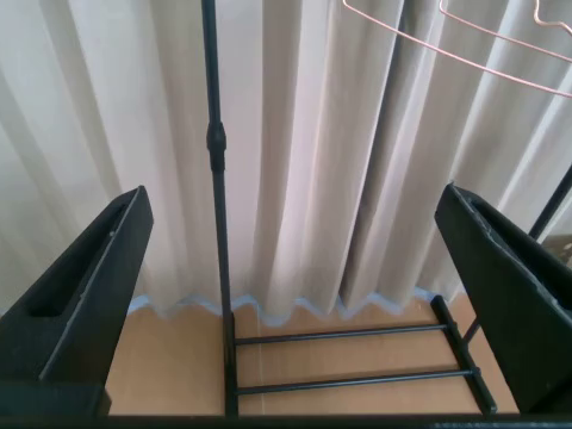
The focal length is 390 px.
direct distance the surface at <505, 88>–the surface at <179, 236>: 946 mm
the surface at <179, 236> depth value: 1171 mm
distance from camera to the surface at <56, 165>: 924 mm
the surface at <558, 23> camera distance: 814 mm
dist the surface at <377, 237> to the surface at <346, 246>: 103 mm
the surface at <505, 88>/the surface at <346, 246> closer to camera: the surface at <505, 88>
distance from camera to the surface at <377, 237>: 1185 mm
